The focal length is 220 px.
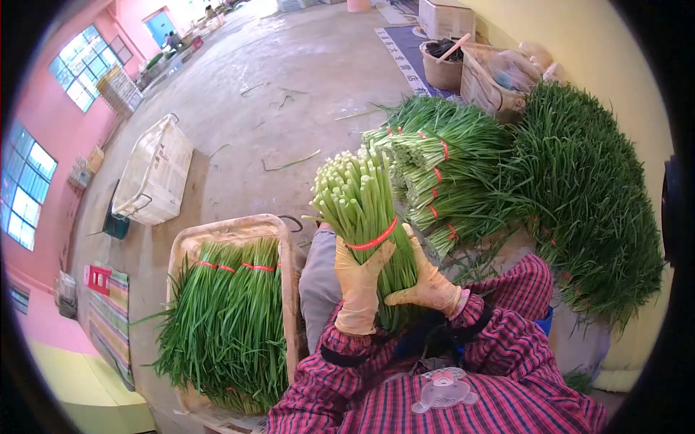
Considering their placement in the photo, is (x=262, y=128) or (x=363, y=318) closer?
(x=363, y=318)

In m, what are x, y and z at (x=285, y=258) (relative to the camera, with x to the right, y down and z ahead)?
(-0.132, 0.110, 0.515)

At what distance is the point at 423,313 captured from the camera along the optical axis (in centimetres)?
39.8

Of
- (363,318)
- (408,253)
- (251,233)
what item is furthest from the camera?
(251,233)

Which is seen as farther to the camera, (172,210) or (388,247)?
(172,210)

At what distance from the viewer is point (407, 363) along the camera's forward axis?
34.3cm

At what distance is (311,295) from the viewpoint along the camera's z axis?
0.441m

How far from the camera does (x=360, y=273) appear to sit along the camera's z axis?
296mm

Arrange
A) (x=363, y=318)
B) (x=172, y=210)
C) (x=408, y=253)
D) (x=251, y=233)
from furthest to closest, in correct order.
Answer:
(x=172, y=210)
(x=251, y=233)
(x=408, y=253)
(x=363, y=318)

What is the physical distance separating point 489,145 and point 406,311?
64.4 cm

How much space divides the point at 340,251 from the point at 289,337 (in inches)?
10.50

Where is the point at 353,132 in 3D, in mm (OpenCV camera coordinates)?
(70, -409, 1104)

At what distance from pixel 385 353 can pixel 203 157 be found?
60.32 inches

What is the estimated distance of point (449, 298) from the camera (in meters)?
0.315

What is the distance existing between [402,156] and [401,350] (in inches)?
22.18

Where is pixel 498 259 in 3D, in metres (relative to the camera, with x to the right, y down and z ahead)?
(0.623, 0.188, 0.705)

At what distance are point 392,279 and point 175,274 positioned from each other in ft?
2.338

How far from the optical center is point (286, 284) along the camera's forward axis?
49.1 cm

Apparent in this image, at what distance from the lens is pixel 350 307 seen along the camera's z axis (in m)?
0.301

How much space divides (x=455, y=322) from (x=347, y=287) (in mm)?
197

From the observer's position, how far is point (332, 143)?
1.092 metres

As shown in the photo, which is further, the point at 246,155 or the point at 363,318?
the point at 246,155

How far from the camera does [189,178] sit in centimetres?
126.6
